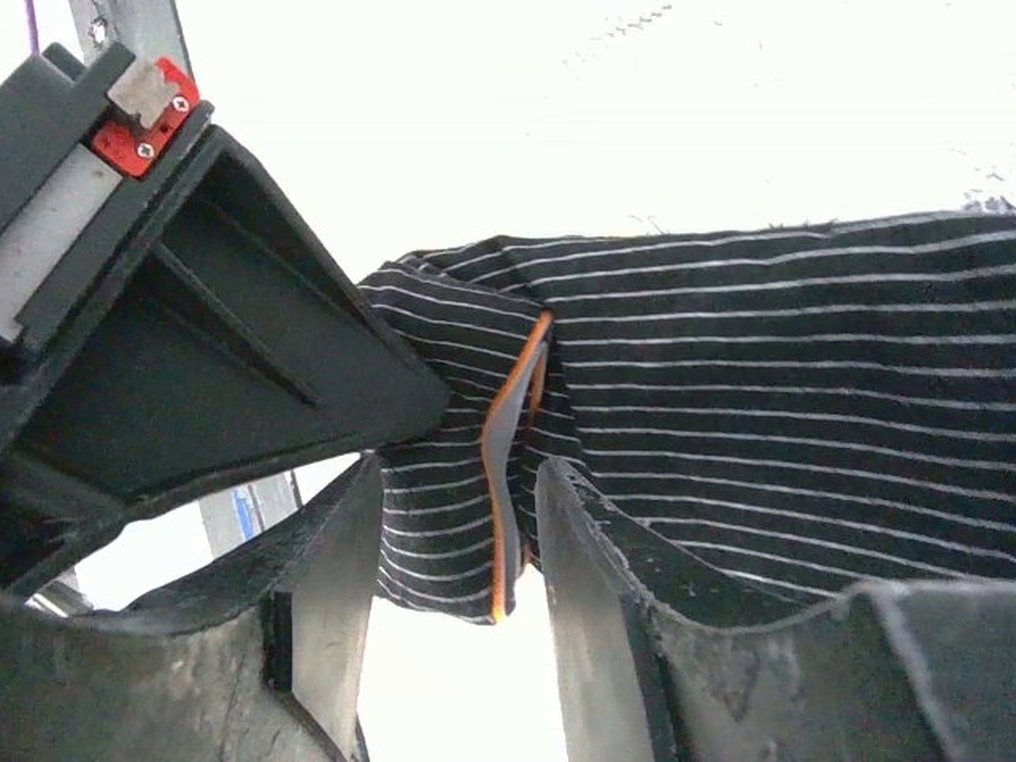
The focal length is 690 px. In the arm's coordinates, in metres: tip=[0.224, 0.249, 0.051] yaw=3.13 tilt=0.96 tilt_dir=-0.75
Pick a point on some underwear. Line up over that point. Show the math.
Underwear: at (816, 365)
Where the gripper would land: (503, 456)
Error right in the image ≈ 0.057 m
Error up in the image ≈ 0.028 m
Image right, in the arm's axes = (cos(yaw), sin(yaw)) = (cos(3.13), sin(3.13)) = (-1.000, 0.012)
Image up, in the arm's axes = (-sin(yaw), cos(yaw)) = (-0.012, -1.000)
Move = error right · image right + error up · image up = 0.057 · (-1.000, 0.012) + 0.028 · (-0.012, -1.000) = (-0.057, -0.027) m
Target = tip + move = (0.224, 0.249) + (-0.057, -0.027) = (0.167, 0.222) m
Distance to move = √((-0.057)² + (-0.027)²) = 0.063 m
Already lined up (within 0.02 m)? 0.063 ≥ 0.02, so no
